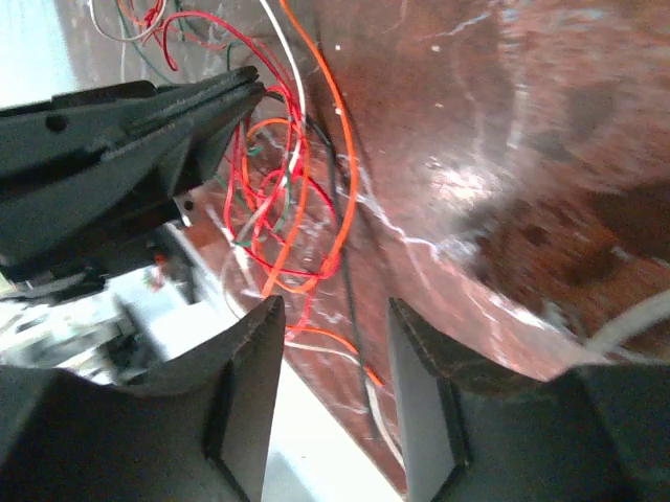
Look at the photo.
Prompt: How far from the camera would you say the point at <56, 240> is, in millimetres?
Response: 160 mm.

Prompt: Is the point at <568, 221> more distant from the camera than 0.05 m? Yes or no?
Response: Yes.

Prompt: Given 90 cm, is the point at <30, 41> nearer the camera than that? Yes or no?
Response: Yes.

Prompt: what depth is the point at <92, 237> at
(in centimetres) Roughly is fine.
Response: 18 cm.

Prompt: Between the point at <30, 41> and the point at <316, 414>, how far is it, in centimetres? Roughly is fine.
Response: 63 cm.

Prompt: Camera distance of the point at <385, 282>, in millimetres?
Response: 190 mm.

